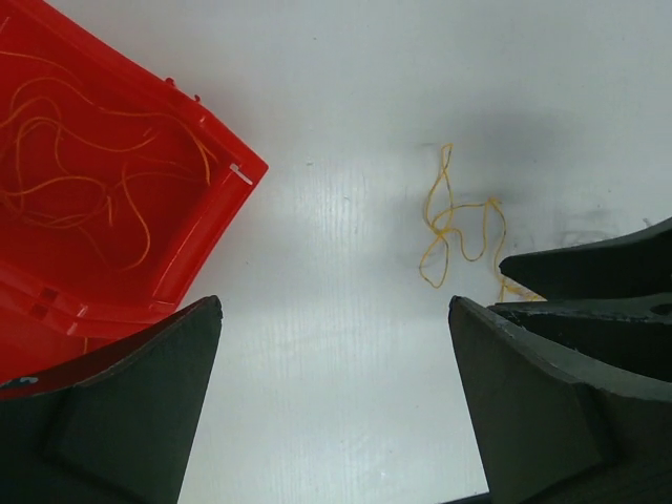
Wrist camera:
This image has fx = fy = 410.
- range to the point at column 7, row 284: 7.4 in
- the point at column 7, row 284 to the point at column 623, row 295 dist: 13.0 in
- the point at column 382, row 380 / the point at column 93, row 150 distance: 10.3 in
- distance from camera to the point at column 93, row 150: 9.8 in
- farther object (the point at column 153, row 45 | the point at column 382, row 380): the point at column 382, row 380
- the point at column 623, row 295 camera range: 9.7 in
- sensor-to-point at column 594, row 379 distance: 2.9 in
